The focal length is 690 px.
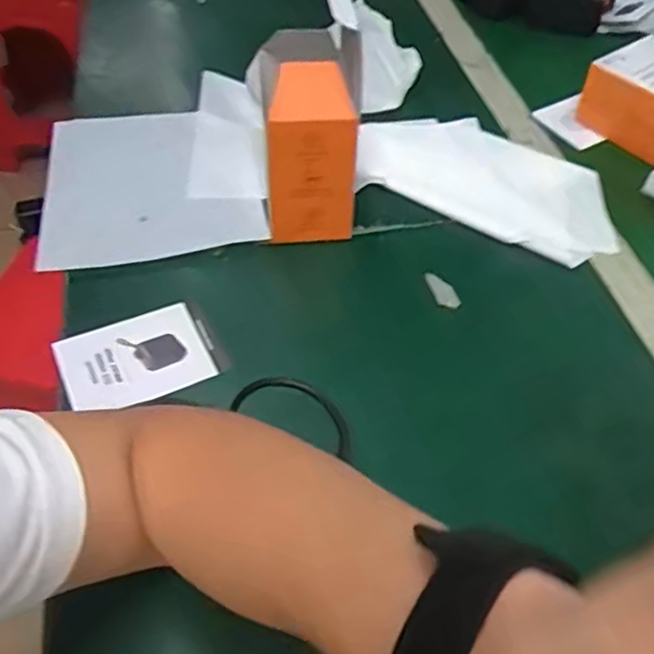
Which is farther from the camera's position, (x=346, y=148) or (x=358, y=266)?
(x=358, y=266)

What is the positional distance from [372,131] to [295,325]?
202mm

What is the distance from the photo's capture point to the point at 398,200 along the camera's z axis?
0.558 meters

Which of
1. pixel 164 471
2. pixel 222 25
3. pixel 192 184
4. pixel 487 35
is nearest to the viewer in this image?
pixel 164 471

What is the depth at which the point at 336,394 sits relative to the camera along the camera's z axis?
0.578 m

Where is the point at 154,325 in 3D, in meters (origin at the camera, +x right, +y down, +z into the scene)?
(-0.119, -0.001, 0.478)

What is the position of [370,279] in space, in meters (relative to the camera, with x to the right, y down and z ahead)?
(0.035, -0.038, 0.550)

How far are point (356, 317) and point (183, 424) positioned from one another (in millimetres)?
267

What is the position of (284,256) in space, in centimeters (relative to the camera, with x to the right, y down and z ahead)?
(-3.3, -5.5, 53.5)

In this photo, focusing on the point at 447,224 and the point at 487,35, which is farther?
the point at 487,35

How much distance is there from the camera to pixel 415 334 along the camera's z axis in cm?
56.5

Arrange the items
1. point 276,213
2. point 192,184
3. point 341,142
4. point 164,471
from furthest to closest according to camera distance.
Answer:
point 192,184, point 276,213, point 341,142, point 164,471

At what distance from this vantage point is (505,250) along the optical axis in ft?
1.773

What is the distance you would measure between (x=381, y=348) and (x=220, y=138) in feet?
0.782

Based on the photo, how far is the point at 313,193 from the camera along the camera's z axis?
1.638 ft

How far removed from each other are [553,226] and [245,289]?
0.256 m

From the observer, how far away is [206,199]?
1.861 ft

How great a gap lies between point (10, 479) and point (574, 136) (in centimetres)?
59.2

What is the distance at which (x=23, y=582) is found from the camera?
0.261 meters

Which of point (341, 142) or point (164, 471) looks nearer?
point (164, 471)

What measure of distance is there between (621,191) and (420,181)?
188 mm

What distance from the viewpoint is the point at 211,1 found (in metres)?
0.899

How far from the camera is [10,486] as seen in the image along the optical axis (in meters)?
0.254
